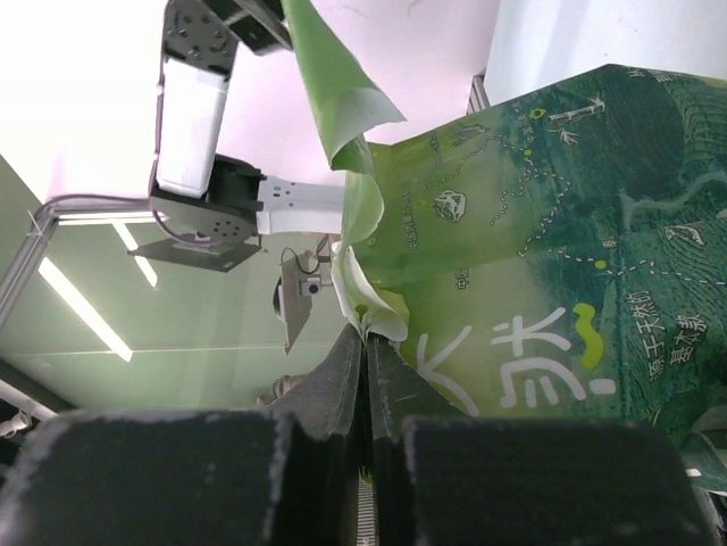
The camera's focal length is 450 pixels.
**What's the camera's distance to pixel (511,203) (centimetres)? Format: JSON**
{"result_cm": 17.4}

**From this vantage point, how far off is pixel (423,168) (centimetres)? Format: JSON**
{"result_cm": 21.3}

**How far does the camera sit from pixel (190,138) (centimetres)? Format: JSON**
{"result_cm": 44.8}

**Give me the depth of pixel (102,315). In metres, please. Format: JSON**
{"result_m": 2.124}

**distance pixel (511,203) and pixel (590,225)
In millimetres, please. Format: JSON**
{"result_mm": 32}

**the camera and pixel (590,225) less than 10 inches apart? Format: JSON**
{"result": true}

